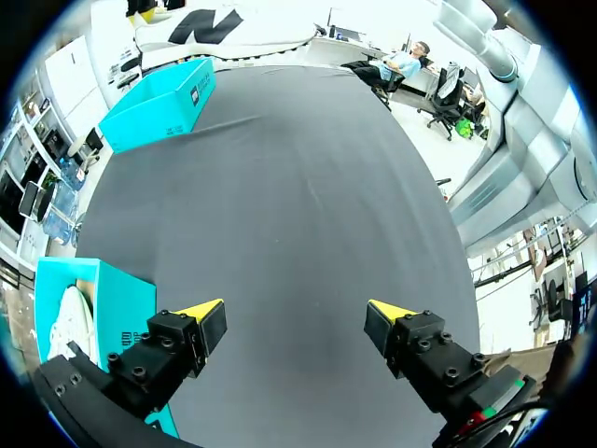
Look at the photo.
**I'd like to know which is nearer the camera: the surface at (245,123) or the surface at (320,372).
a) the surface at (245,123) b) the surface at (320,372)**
b

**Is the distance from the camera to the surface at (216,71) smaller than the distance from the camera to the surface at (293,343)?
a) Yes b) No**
b

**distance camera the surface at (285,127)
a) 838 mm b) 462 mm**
b

